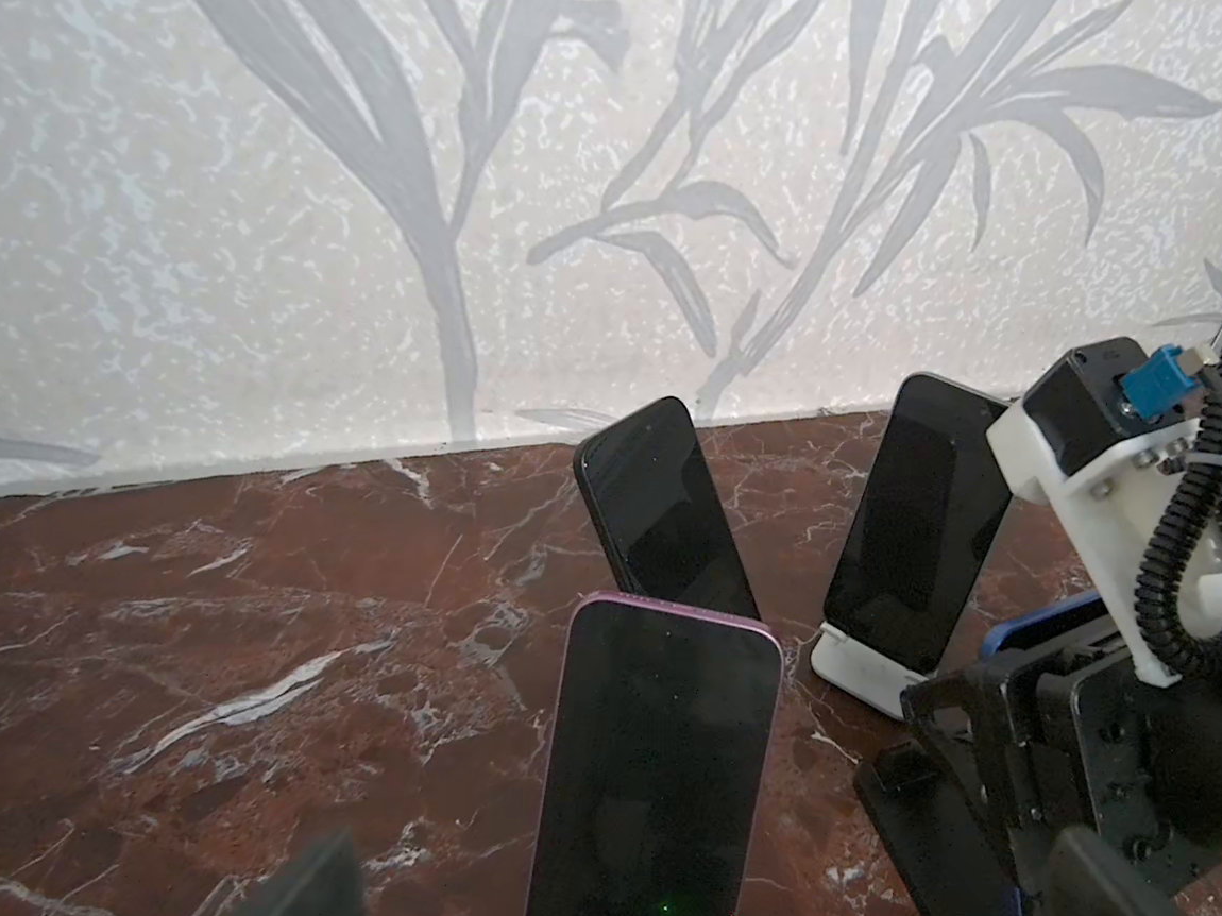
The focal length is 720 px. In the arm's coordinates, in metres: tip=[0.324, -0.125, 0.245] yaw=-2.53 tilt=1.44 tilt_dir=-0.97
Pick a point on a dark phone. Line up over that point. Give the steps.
Dark phone: at (933, 505)
Spot straight below the gripper: below the image
Error right in the image ≈ 0.132 m
Error up in the image ≈ 0.249 m
Image right, in the arm's axes = (cos(yaw), sin(yaw)) = (cos(-2.53), sin(-2.53)) = (-0.819, -0.574)
Image up, in the arm's axes = (-sin(yaw), cos(yaw)) = (0.574, -0.819)
Move = error right × image right + error up × image up = 0.132 × (-0.819, -0.574) + 0.249 × (0.574, -0.819) = (0.035, -0.280) m
Goal = tip + move = (0.324, -0.125) + (0.035, -0.280) = (0.359, -0.405) m
Length of the move = √(0.035² + (-0.280)²) = 0.282 m
Lined up already (within 0.02 m)? 0.282 ≥ 0.02, so no
